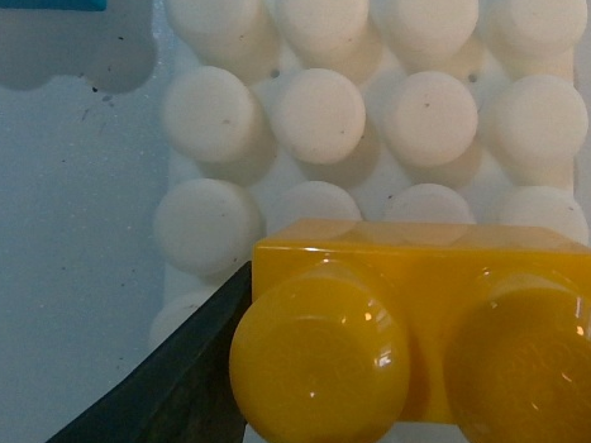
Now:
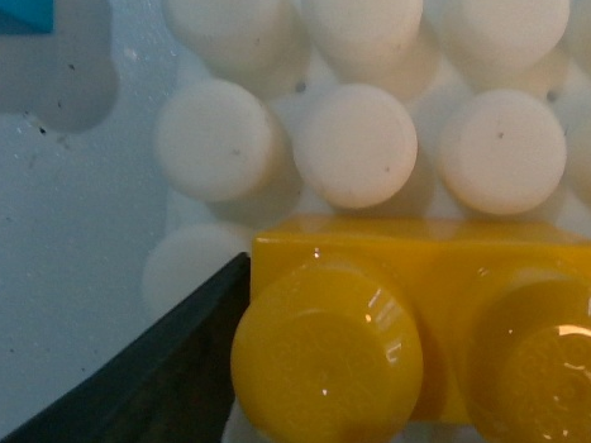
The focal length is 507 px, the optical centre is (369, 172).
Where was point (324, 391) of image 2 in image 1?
moved
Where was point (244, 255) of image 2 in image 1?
on the gripper
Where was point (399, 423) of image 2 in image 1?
moved
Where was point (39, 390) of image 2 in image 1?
[71, 297]
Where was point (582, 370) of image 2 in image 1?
moved
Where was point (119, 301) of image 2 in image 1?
[138, 228]
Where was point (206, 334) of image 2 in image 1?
on the gripper
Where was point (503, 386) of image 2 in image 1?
moved
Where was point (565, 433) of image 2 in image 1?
moved
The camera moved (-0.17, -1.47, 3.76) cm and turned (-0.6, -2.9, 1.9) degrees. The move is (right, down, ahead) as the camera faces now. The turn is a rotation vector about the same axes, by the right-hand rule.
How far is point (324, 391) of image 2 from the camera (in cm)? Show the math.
Same point in image 1: it moved, so can't triangulate
Depth by eye ≈ 6.6 cm
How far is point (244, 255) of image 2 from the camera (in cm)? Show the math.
Same point in image 1: it moves with the camera, so can't triangulate
Depth by eye ≈ 9.9 cm
